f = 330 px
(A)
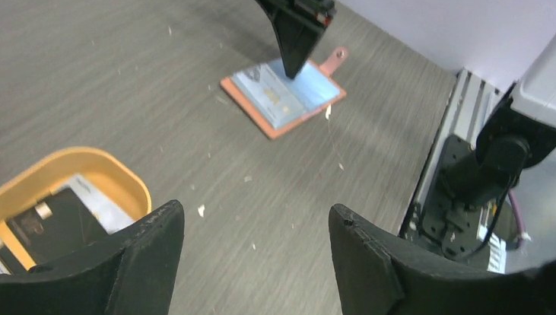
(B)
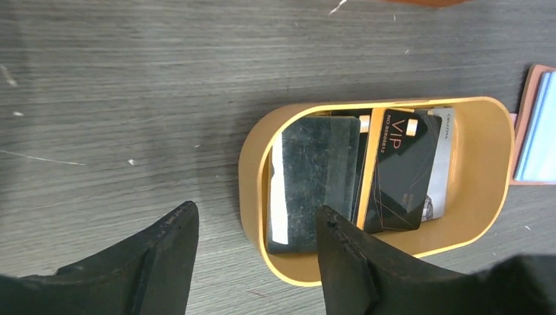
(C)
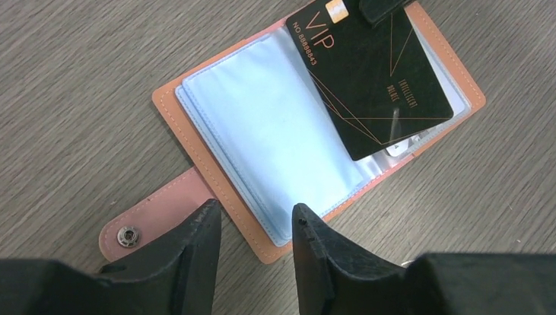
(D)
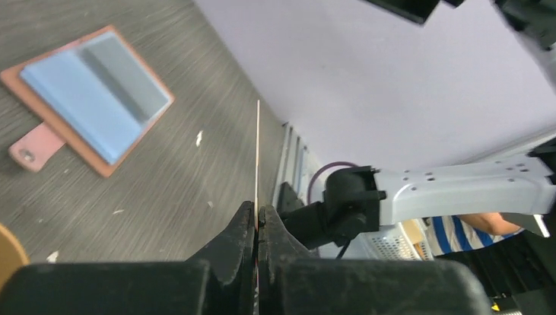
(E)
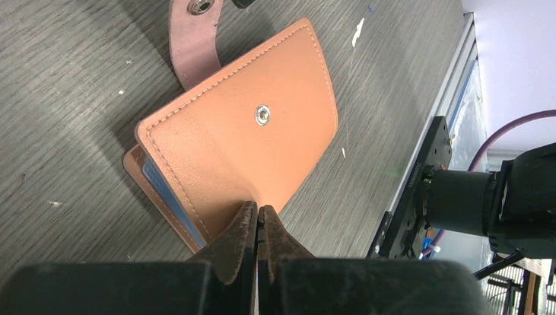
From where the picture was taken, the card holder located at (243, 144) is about 0.14 meters away.
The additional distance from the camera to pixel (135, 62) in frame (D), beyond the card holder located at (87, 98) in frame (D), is 0.08 meters.
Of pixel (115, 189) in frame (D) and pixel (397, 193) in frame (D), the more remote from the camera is pixel (397, 193) in frame (D).
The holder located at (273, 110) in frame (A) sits 0.42 meters from the camera.
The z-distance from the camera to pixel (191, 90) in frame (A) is 0.41 meters.
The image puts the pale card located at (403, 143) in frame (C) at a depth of 0.18 meters.
